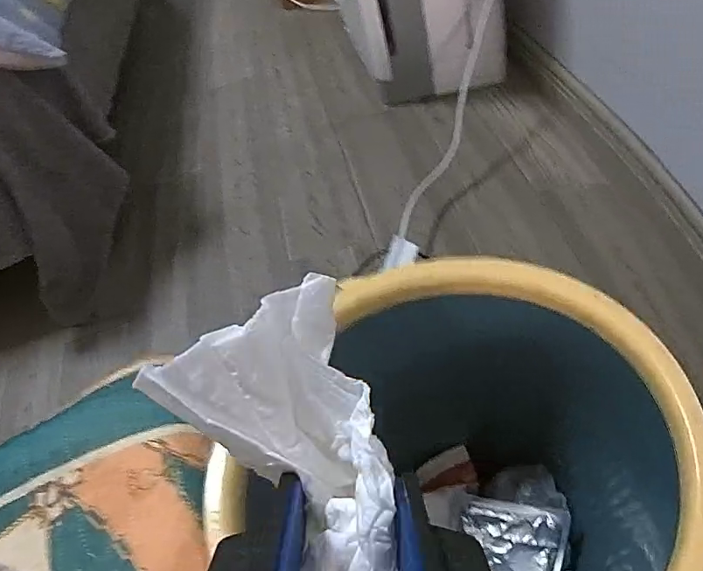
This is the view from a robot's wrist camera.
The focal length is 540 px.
Could you check which is nearer to the camera, the spot at (x=533, y=39) or the spot at (x=226, y=305)? spot at (x=226, y=305)
What is the depth value of the spot at (x=99, y=3), in inches? Number only. 40.0
How far does the camera sit from the spot at (x=429, y=99), in inches? Number only. 36.1
Along the viewing direction, how far away is the spot at (x=14, y=50), in inches? Number only. 22.2
Tell me the distance between the camera and the spot at (x=80, y=284). In inches, please. Number only. 29.0
does the spot at (x=68, y=26) exceed 71 in in distance from the camera
(Y/N) N
Give the 3D distance separating the spot at (x=99, y=3) and the spot at (x=533, y=39). In inches, please. Number only. 36.5
